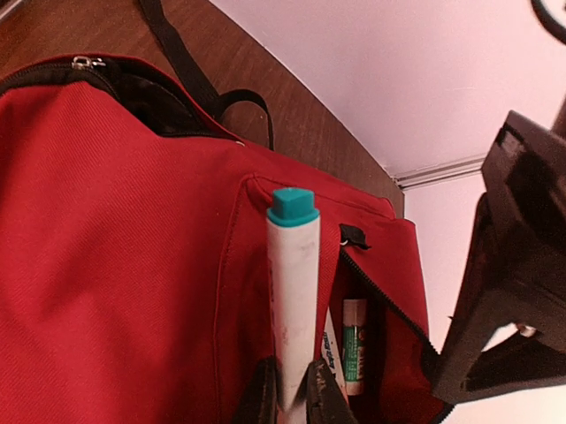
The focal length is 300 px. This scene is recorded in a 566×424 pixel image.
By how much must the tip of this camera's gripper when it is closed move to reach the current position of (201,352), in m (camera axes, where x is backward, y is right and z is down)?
(-0.050, -0.047, 0.020)

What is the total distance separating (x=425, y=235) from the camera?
58.7cm

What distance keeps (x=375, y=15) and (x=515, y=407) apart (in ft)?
2.10

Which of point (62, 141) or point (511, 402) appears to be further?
point (511, 402)

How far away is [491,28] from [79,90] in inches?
18.49

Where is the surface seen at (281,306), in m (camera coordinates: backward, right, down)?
(-0.073, -0.001, 0.024)

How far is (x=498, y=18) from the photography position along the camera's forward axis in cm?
28.0

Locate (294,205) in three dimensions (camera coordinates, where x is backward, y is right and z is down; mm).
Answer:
(-64, 1, -1)

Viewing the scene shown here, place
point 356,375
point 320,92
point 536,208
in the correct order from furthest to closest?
1. point 320,92
2. point 356,375
3. point 536,208

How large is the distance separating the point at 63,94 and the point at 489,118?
1.970 ft

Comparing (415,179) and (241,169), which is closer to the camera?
(241,169)

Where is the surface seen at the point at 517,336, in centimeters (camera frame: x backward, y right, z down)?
(-8.2, 8.6, 4.7)

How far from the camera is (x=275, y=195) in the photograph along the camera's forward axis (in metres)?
0.07

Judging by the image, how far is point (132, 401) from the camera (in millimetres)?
104

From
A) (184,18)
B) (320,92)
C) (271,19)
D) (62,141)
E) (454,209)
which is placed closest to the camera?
(62,141)

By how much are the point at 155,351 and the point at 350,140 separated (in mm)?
459

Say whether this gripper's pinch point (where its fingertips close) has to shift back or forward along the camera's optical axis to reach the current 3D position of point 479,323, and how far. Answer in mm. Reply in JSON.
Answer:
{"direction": "back", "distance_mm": 30}

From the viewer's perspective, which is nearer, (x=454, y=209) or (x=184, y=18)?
(x=184, y=18)

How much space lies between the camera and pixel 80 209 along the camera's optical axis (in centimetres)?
9.9

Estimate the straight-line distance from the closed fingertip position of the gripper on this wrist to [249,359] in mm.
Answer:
81

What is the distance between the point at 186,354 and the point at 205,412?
0.124ft

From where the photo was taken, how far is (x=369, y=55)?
40.1 cm

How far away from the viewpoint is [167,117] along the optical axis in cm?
17.1

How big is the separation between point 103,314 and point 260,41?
42.7cm

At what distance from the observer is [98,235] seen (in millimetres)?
104

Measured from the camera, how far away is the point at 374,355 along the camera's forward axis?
0.697ft

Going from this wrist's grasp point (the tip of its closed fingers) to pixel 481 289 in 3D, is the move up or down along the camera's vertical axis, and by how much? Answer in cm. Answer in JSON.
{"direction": "up", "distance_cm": 3.7}
